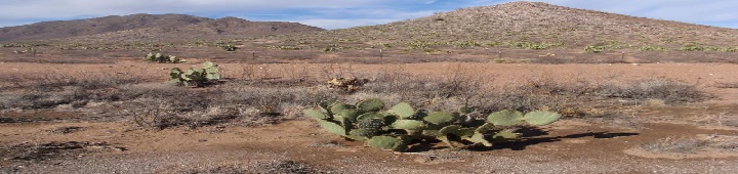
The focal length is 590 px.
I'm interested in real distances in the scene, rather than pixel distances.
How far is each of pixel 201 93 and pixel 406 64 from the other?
33.0 feet

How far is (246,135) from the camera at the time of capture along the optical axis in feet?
28.1

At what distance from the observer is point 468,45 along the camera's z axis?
44969 millimetres

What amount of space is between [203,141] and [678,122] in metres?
7.57

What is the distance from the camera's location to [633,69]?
1995cm

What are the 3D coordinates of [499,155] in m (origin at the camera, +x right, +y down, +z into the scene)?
(1.60, 0.84, 7.25)

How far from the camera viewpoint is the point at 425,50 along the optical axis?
35750 millimetres

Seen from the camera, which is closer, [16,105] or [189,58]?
[16,105]

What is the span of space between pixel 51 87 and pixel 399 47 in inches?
1189

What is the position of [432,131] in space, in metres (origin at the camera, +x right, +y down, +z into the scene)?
(0.80, 0.57, 7.54)

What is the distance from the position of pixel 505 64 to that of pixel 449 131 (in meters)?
14.5

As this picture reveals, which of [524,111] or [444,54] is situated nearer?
[524,111]

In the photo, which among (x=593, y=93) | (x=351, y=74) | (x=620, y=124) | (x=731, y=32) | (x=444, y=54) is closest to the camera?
(x=620, y=124)

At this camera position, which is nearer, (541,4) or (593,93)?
(593,93)

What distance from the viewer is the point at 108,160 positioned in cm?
682

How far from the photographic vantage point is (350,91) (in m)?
13.7

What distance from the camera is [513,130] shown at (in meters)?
8.80

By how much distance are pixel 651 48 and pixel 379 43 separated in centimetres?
2084

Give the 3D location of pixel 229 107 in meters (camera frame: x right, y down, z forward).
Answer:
(-2.56, 0.38, 10.80)

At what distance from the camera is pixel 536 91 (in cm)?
1398

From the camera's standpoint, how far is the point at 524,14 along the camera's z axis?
72.8 m

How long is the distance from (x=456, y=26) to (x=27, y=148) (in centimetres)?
6291

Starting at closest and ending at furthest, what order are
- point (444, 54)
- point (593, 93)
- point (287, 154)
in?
point (287, 154) < point (593, 93) < point (444, 54)
